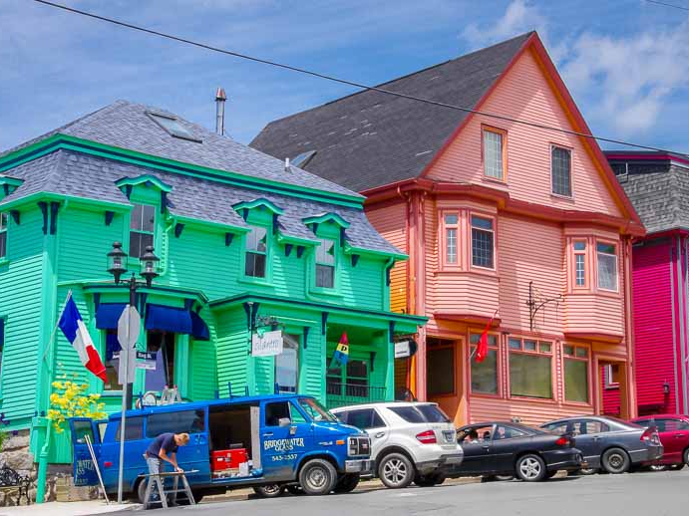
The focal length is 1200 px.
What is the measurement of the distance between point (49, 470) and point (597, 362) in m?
19.8

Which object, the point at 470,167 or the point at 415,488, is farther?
the point at 470,167

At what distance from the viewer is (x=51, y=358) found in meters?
27.6

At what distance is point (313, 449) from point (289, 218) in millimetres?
11661

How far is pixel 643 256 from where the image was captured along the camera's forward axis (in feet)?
144

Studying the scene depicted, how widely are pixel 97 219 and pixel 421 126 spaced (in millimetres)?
12899

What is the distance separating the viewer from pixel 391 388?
32630 millimetres

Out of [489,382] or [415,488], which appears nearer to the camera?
[415,488]

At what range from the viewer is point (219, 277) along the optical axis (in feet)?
103

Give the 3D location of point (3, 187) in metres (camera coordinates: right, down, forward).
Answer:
(-8.49, -1.75, 29.81)

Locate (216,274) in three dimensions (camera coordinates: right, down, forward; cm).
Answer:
(-335, 43, 3144)

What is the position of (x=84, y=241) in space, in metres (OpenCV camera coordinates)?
(-6.31, -0.40, 29.05)

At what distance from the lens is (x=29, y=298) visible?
28.5m

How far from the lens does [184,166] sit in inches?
1251

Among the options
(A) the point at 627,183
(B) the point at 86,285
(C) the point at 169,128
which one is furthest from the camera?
(A) the point at 627,183

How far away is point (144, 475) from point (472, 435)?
776 centimetres

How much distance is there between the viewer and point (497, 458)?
85.4 ft

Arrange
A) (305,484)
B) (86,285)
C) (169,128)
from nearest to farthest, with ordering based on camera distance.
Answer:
1. (305,484)
2. (86,285)
3. (169,128)

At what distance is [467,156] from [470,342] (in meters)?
5.79

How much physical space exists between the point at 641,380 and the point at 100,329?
2251cm

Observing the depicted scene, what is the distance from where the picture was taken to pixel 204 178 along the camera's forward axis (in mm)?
32299

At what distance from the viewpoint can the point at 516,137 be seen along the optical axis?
3858cm

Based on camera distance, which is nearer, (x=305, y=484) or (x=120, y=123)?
(x=305, y=484)
